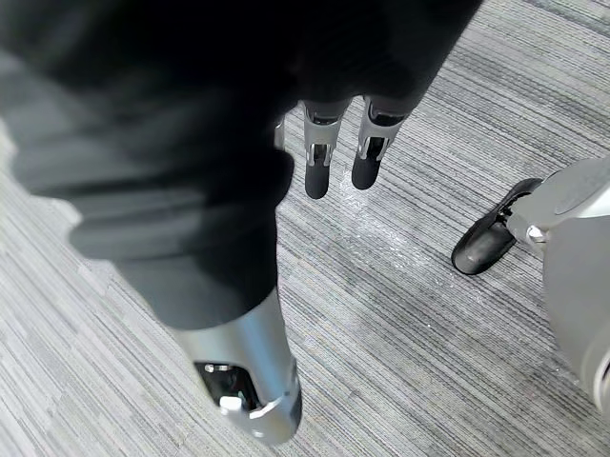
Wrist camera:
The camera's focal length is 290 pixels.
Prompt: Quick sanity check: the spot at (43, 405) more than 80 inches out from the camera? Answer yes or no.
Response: No.

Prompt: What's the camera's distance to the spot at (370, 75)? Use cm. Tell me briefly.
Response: Seen from the camera, the spot at (370, 75) lies at a depth of 7.1 centimetres.

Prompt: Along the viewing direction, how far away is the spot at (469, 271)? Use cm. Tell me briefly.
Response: The distance from the camera to the spot at (469, 271) is 50.8 centimetres.

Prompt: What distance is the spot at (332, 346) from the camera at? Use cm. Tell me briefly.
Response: In camera coordinates, the spot at (332, 346) has a depth of 59.3 centimetres.

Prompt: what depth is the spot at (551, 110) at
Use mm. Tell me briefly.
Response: Seen from the camera, the spot at (551, 110) lies at a depth of 498 millimetres.

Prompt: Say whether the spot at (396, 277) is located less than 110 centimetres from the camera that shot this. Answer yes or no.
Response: Yes.

